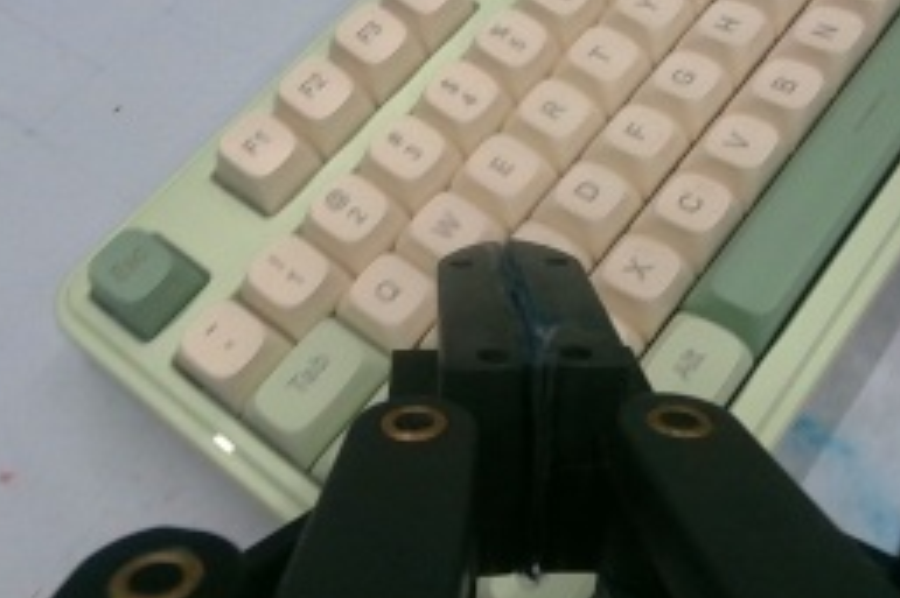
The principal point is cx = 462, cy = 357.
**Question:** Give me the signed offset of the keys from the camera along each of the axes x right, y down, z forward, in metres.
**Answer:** 0.018, -0.042, 0.165

